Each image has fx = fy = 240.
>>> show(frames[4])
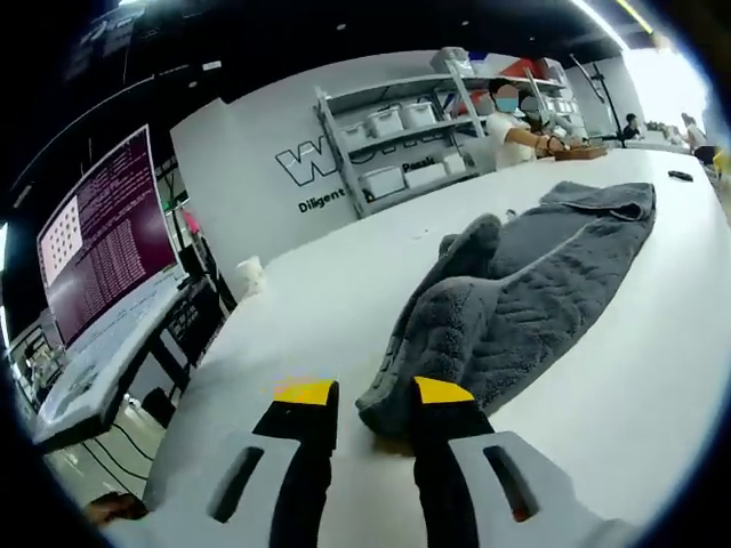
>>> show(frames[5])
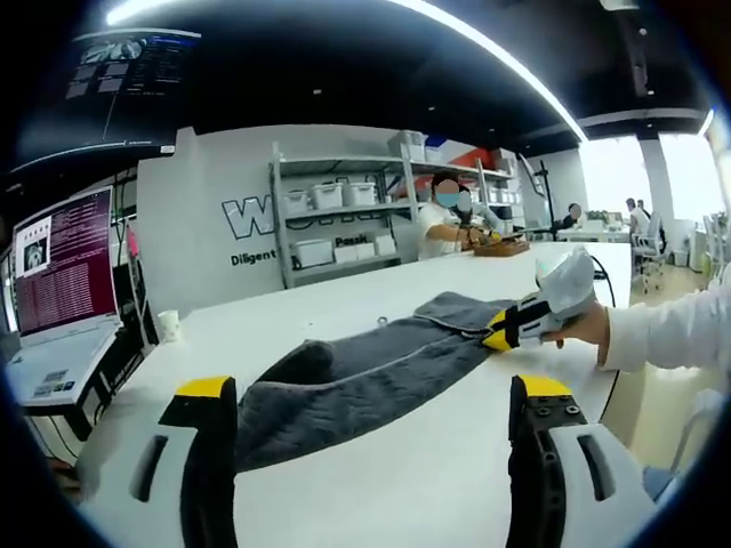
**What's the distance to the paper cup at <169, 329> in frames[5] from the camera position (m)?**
Approximately 0.51 m

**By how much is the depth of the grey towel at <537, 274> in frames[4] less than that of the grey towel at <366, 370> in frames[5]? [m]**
0.14 m

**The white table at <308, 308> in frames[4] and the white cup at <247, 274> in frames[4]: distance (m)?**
Approximately 0.30 m

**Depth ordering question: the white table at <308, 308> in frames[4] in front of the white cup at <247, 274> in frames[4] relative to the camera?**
Yep

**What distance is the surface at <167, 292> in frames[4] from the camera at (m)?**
Approximately 0.19 m

